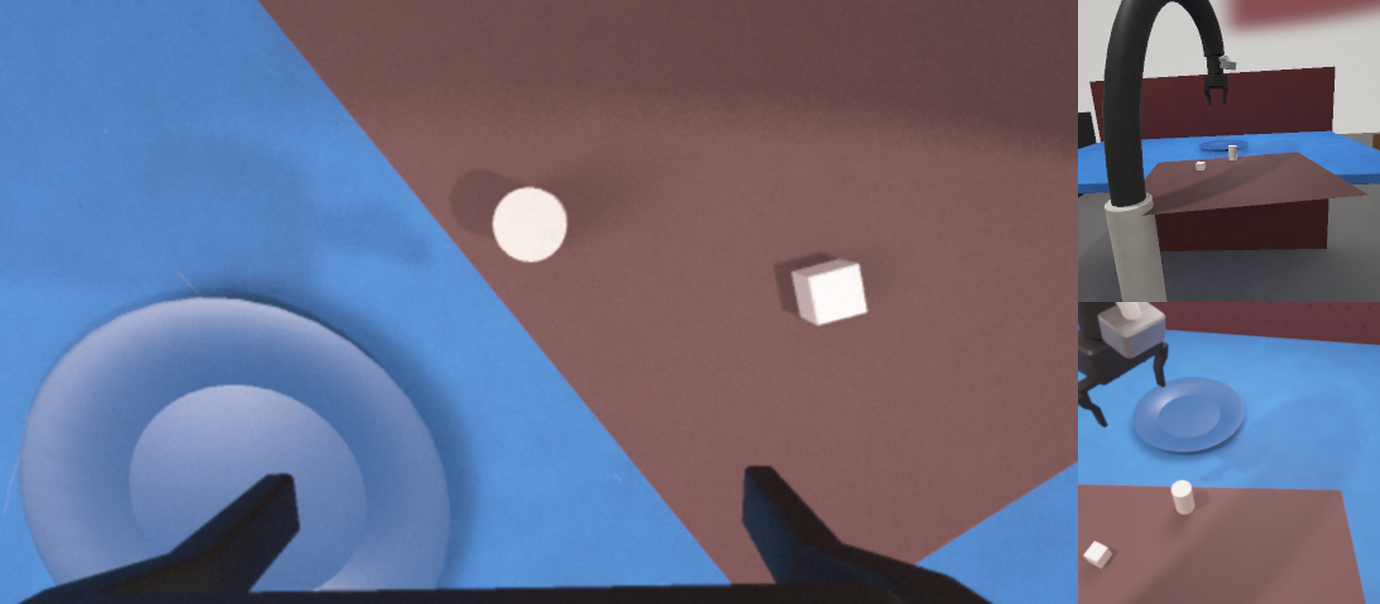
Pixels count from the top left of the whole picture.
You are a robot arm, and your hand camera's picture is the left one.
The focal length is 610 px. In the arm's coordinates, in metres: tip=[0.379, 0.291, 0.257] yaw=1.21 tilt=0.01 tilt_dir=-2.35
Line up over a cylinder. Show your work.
Cylinder: pixel (529, 225)
Going straight down, the gripper lands at: (553, 314)
Gap right in the image ≈ -0.006 m
Gap up in the image ≈ 0.045 m
Image right, in the arm's axes = (cos(yaw), sin(yaw)) = (cos(1.21), sin(1.21)) = (0.353, 0.936)
Image up, in the arm's axes = (-sin(yaw), cos(yaw)) = (-0.936, 0.353)
Move = gap right × image right + gap up × image up = -0.006 × (0.353, 0.936) + 0.045 × (-0.936, 0.353) = (-0.044, 0.010) m
New position = tip + move = (0.379, 0.291) + (-0.044, 0.010) = (0.335, 0.301) m
Distance to move = √((-0.044)² + 0.010²) = 0.045 m
Lined up already (within 0.02 m)? 0.045 ≥ 0.02, so no
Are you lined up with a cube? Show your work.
Cube: pixel (829, 290)
Going straight down, the gripper lands at: (553, 314)
Gap right in the image ≈ 0.123 m
Gap up in the image ≈ 0.013 m
Image right, in the arm's axes = (cos(yaw), sin(yaw)) = (cos(1.21), sin(1.21)) = (0.353, 0.936)
Image up, in the arm's axes = (-sin(yaw), cos(yaw)) = (-0.936, 0.353)
Move = gap right × image right + gap up × image up = 0.123 × (0.353, 0.936) + 0.013 × (-0.936, 0.353) = (0.031, 0.120) m
New position = tip + move = (0.379, 0.291) + (0.031, 0.120) = (0.410, 0.411) m
Distance to move = √(0.031² + 0.120²) = 0.124 m
Lined up (within 0.02 m)? 0.124 ≥ 0.02, so no
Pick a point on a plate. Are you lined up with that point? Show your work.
Plate: pixel (214, 431)
Going straight down, the gripper lands at: (553, 314)
Gap right in the image ≈ -0.171 m
Gap up in the image ≈ -0.057 m
Image right, in the arm's axes = (cos(yaw), sin(yaw)) = (cos(1.21), sin(1.21)) = (0.353, 0.936)
Image up, in the arm's axes = (-sin(yaw), cos(yaw)) = (-0.936, 0.353)
Move = gap right × image right + gap up × image up = -0.171 × (0.353, 0.936) + (-0.057) × (-0.936, 0.353) = (-0.007, -0.180) m
New position = tip + move = (0.379, 0.291) + (-0.007, -0.180) = (0.372, 0.111) m
Distance to move = √((-0.007)² + (-0.180)²) = 0.180 m
Lined up (within 0.02 m)? 0.180 ≥ 0.02, so no
